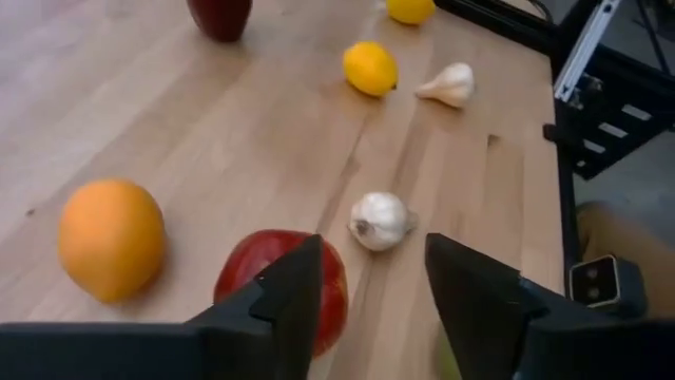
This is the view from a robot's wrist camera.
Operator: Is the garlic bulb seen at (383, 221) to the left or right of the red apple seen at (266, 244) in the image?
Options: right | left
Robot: right
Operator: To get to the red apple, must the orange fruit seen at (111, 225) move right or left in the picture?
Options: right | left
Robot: right
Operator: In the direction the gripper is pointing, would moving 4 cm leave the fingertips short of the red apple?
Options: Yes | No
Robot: Yes
